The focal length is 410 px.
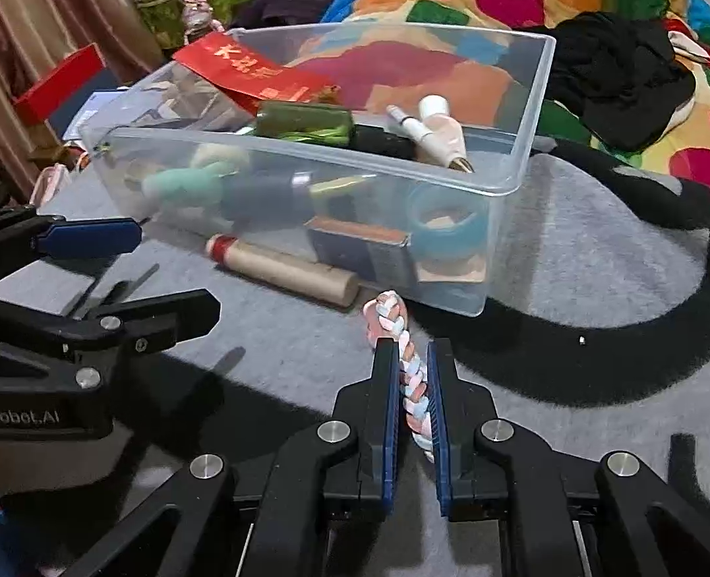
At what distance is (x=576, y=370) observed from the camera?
0.464 feet

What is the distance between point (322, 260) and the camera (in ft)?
0.60

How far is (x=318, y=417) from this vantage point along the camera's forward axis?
0.15 m

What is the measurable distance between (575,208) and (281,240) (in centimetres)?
14.9

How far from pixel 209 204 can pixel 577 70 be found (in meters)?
0.52

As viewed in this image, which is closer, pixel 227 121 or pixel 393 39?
pixel 393 39

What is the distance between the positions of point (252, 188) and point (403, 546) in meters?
0.15

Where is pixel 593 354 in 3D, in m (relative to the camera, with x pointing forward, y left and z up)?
(0.144, -0.095, -0.029)

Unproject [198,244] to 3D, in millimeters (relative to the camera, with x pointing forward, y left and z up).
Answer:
(223, 91, 23)

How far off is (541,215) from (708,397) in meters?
0.12

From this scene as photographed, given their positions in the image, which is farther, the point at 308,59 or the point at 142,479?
the point at 308,59

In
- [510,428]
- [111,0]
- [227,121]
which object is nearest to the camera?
[510,428]

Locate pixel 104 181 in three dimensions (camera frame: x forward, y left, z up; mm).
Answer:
(232, 172, 67)

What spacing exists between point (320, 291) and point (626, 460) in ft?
0.44

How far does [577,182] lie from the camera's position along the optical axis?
7.51 inches

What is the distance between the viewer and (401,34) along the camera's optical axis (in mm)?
226

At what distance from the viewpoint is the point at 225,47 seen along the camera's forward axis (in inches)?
10.48

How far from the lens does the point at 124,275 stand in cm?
21.8

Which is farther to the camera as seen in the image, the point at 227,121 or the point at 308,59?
the point at 227,121

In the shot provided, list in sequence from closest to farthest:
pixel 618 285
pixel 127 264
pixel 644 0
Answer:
pixel 618 285 < pixel 127 264 < pixel 644 0

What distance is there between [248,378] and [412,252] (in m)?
0.08

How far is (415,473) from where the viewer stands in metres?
0.13

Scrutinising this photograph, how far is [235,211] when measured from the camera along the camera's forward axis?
0.19m
